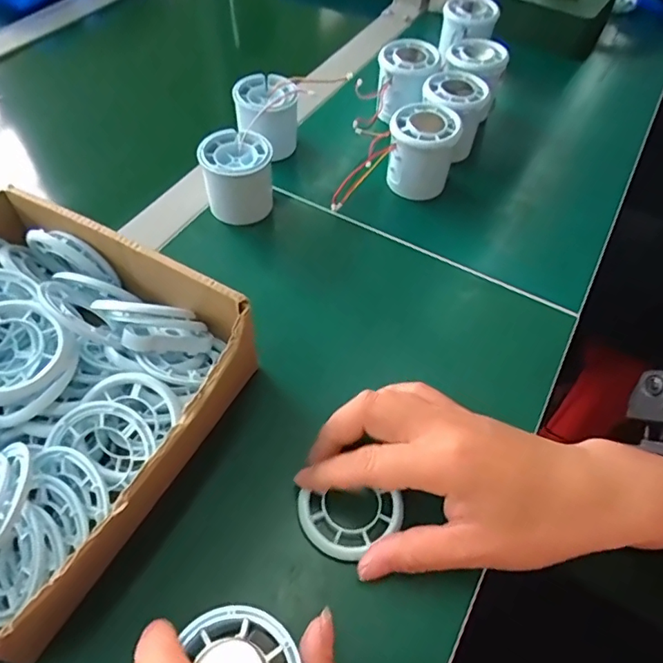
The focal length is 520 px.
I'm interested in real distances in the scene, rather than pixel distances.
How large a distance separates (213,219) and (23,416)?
215mm

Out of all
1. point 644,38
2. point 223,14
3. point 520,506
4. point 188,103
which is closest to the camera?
point 520,506

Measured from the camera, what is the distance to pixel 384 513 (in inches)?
11.16

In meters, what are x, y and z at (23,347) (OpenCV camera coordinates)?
(-0.168, 0.008, 0.283)

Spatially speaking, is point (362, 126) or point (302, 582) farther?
point (362, 126)

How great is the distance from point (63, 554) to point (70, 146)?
3.093ft

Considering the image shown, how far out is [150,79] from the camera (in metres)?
0.91

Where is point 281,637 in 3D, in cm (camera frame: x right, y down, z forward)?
(-2.0, 12.3, 20.8)

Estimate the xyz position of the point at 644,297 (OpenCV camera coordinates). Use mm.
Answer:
(413, -45, 685)

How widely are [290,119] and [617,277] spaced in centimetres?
49.3

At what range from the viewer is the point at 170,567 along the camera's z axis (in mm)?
291

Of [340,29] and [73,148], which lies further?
[73,148]

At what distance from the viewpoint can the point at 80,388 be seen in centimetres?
29.1

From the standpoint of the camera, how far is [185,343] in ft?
0.99

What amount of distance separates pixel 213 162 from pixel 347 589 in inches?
11.84

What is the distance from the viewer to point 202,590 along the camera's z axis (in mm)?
291

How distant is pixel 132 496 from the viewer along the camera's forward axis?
0.738ft

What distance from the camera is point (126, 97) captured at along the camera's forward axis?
0.93 metres

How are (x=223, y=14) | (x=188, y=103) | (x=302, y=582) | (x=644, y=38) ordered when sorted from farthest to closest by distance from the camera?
(x=188, y=103)
(x=223, y=14)
(x=644, y=38)
(x=302, y=582)

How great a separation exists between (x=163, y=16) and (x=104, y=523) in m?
0.87

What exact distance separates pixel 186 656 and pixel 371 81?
1.565 feet

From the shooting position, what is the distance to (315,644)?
220 millimetres

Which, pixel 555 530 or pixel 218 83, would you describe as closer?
pixel 555 530
